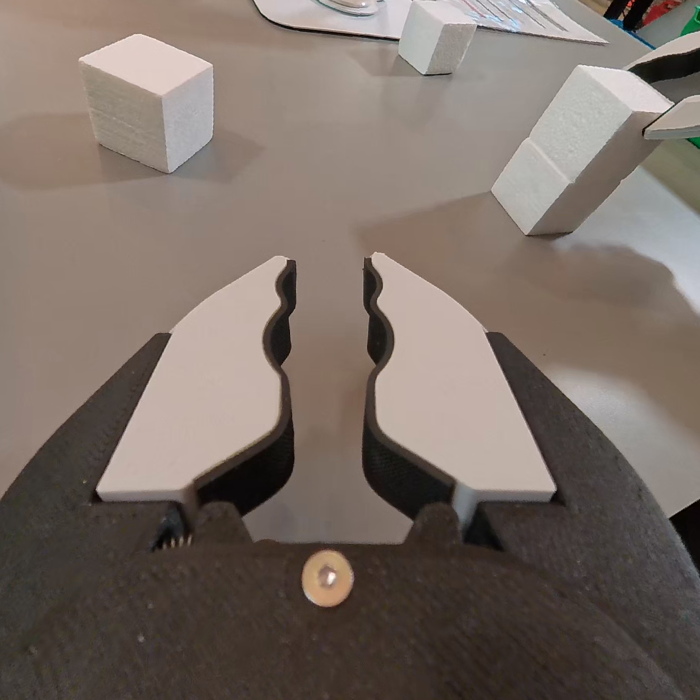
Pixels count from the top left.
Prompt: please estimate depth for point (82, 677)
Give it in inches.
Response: 1.8

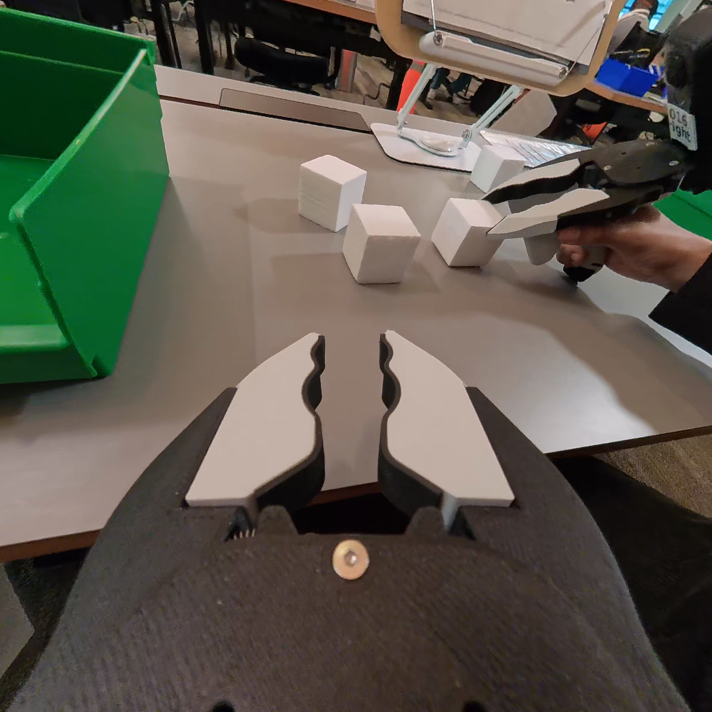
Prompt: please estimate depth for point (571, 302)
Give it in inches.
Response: 12.8

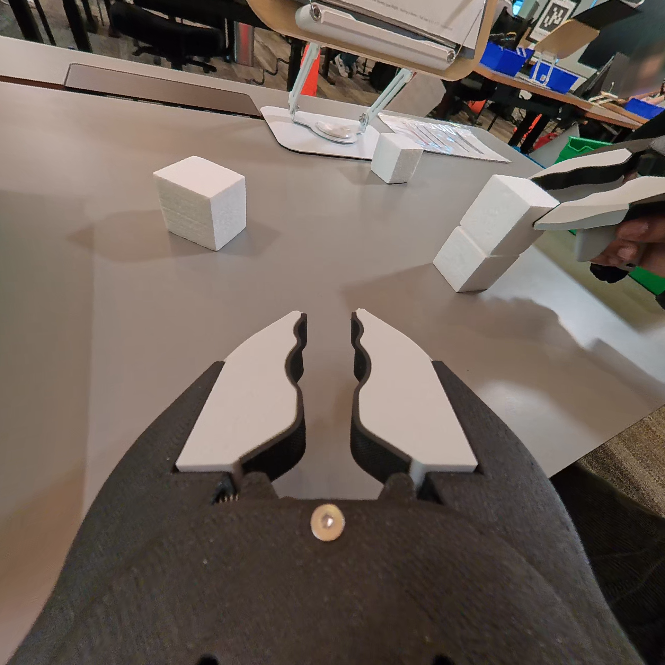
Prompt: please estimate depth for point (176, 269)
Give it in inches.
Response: 8.8

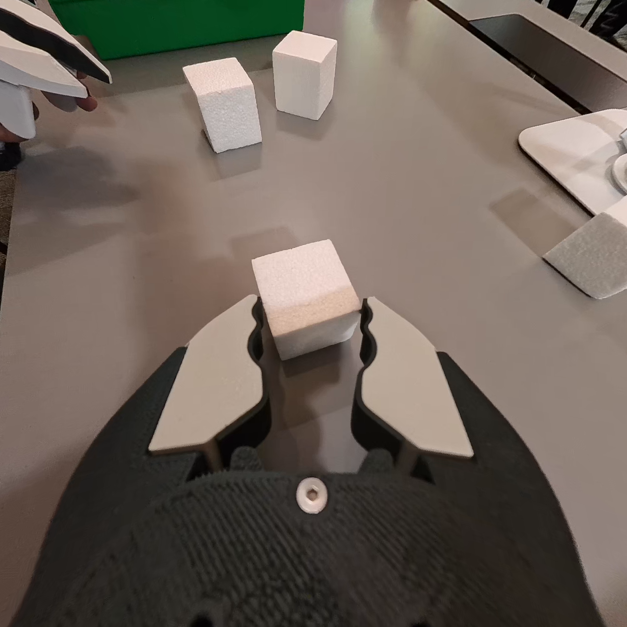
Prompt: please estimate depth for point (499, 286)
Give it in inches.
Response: 7.9

